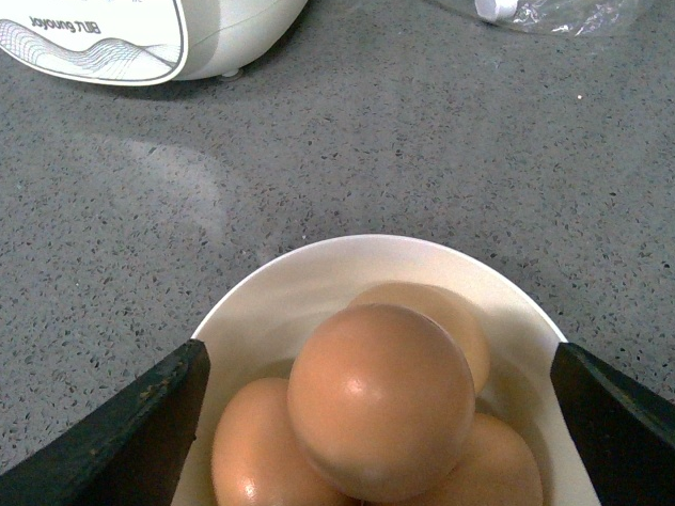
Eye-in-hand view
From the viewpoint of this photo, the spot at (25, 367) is 0.179 m away.
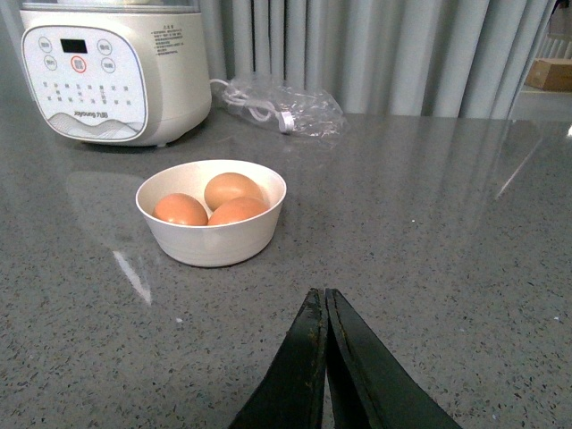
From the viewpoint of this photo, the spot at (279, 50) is 0.638 m away.
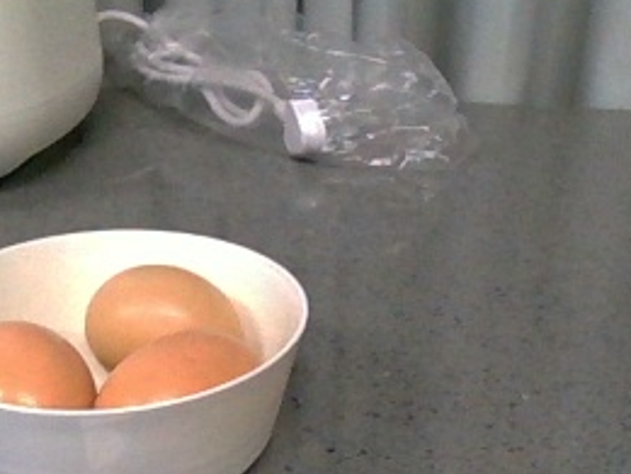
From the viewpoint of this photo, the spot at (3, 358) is 0.265 m away.
